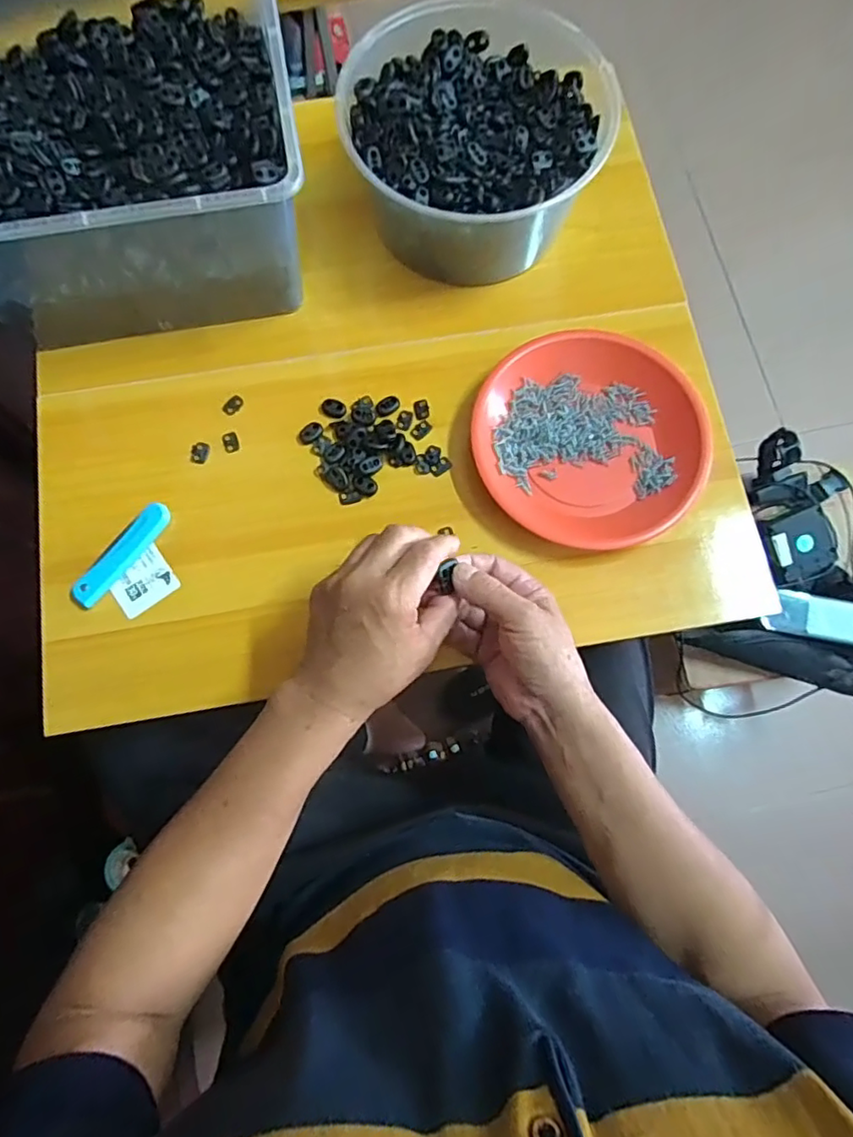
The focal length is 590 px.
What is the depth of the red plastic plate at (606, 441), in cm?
50.3
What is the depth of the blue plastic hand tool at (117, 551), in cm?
48.9
